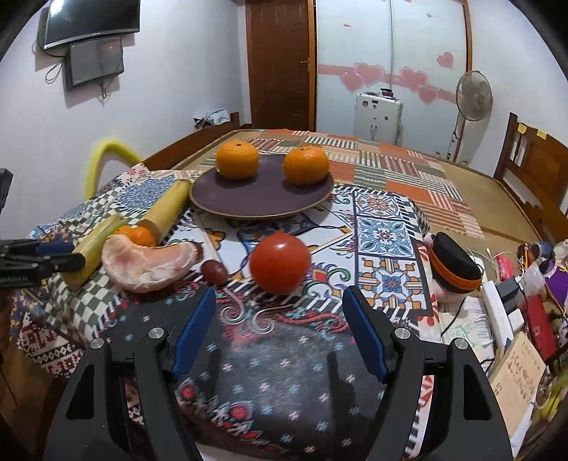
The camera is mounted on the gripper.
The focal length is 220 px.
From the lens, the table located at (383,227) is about 24.5 cm away.
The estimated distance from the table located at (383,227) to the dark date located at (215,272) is 19.7 cm.
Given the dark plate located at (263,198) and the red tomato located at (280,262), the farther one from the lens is the dark plate.
